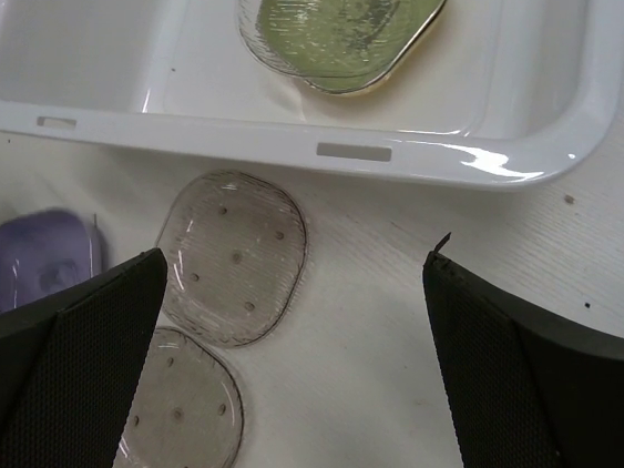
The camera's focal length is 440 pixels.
Q1. So how far away from us is the purple plate at (47,252) in this picture?
A1. 45.1 cm

Q2. sideways offset the purple plate at (47,252) vs gripper
A2. 27.2 cm left

Q3. Check which is nearer my gripper tips — the white plastic bin at (113,44) or the green plate at (347,6).
A3. The green plate

